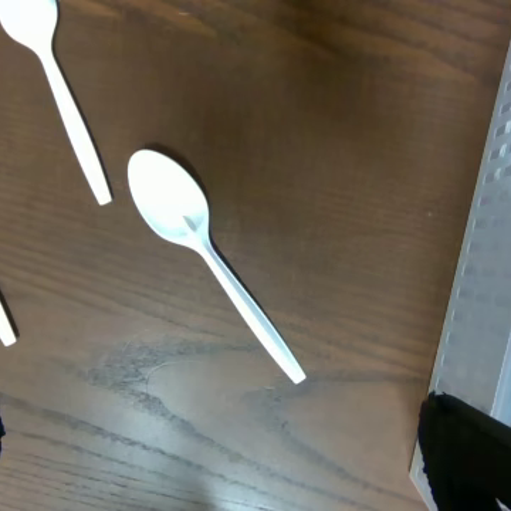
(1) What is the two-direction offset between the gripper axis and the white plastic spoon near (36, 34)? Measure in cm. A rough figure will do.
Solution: Move 10 centimeters to the left and 7 centimeters up.
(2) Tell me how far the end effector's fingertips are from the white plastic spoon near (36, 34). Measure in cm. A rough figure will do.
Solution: Something like 28 centimeters.
